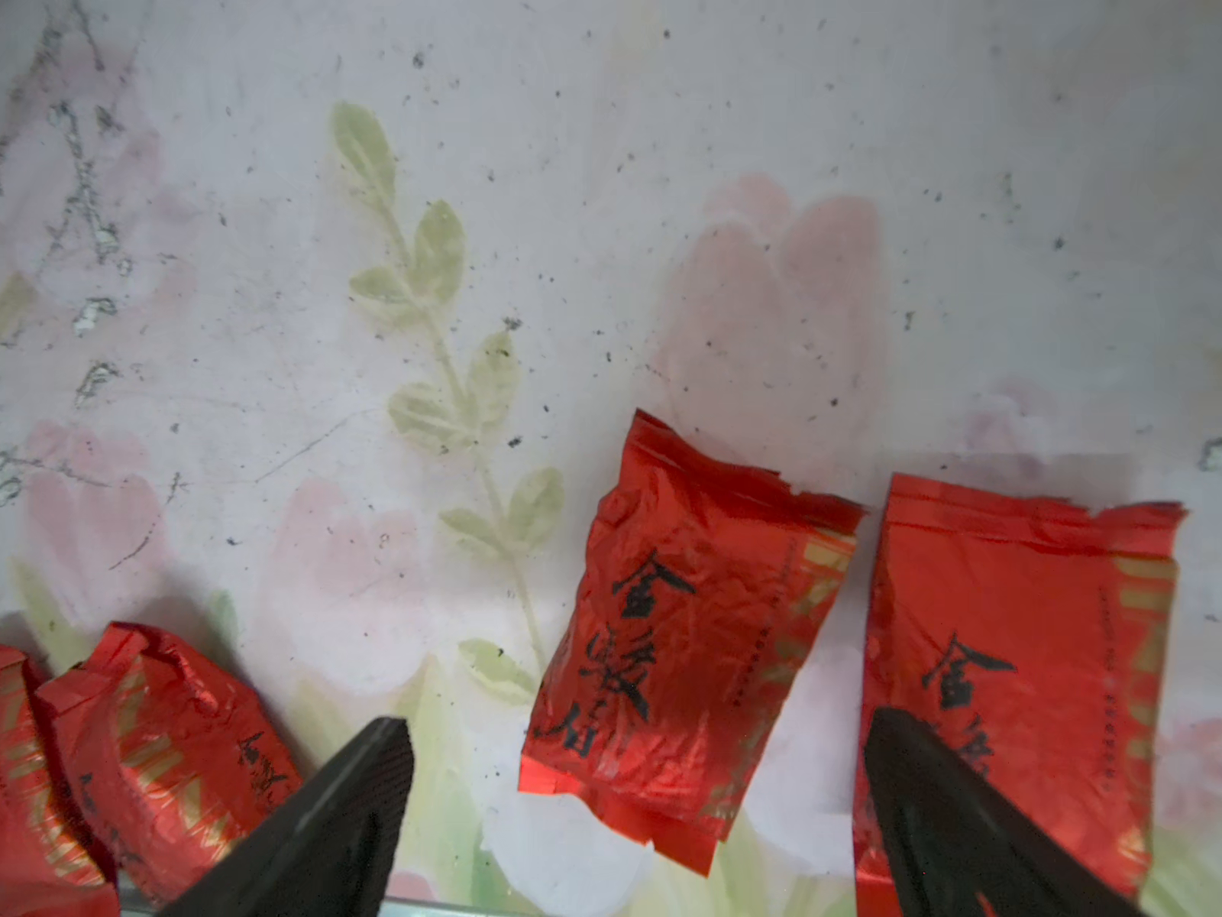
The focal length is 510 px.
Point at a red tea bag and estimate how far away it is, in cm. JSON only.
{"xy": [678, 634], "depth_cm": 11.0}
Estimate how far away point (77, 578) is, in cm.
17.3
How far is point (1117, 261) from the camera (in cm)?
10.7
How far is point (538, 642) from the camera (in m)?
0.147
